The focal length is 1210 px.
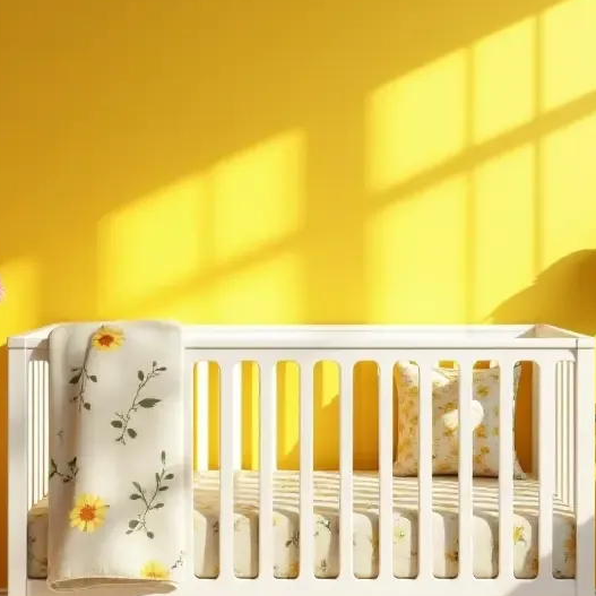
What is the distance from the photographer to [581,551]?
8.69 ft

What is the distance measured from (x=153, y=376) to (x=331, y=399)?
772 millimetres

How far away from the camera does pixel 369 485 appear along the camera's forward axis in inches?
114

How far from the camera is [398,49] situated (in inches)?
126

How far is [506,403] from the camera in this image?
8.62 ft

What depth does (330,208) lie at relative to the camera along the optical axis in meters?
3.21

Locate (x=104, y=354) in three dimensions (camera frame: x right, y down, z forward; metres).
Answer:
(-0.41, 0.12, 2.58)

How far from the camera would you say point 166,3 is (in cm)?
320

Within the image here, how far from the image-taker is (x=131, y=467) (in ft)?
8.47

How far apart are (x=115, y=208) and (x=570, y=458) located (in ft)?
4.38

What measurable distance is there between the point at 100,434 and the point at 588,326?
54.4 inches

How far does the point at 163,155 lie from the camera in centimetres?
321

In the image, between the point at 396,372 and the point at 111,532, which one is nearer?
the point at 111,532

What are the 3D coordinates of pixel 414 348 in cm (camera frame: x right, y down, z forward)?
(25, 11, 262)

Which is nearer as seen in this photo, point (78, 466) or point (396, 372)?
point (78, 466)

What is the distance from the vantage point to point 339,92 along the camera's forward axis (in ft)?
10.5

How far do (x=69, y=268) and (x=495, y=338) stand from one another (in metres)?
1.14

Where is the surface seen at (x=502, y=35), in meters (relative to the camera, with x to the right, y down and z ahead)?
(0.55, -0.70, 3.19)

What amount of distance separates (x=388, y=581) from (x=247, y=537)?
32 cm

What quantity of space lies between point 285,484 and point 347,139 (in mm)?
930
